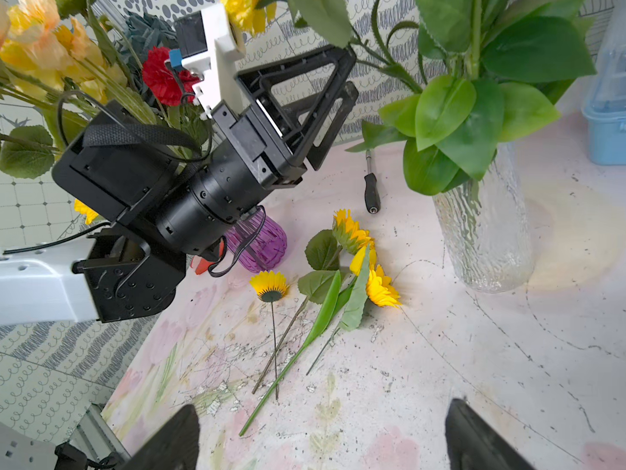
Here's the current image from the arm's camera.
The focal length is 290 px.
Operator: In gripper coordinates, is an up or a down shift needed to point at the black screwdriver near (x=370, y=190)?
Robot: Down
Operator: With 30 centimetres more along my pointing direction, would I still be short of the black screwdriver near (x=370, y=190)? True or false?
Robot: True
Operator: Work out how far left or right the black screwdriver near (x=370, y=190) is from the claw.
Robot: Right by 3.5 inches
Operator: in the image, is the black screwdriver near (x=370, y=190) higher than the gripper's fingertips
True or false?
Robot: True
